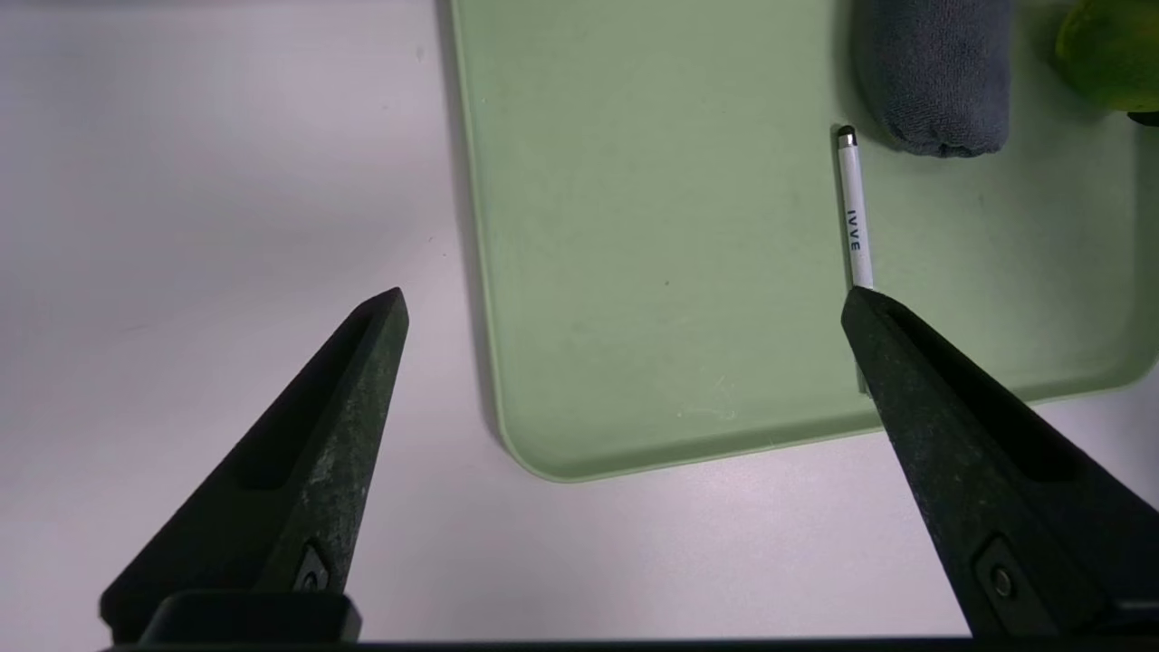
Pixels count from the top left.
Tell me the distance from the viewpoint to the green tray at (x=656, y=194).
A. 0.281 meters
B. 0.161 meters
A

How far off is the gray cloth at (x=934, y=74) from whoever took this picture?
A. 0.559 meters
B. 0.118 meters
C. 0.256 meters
C

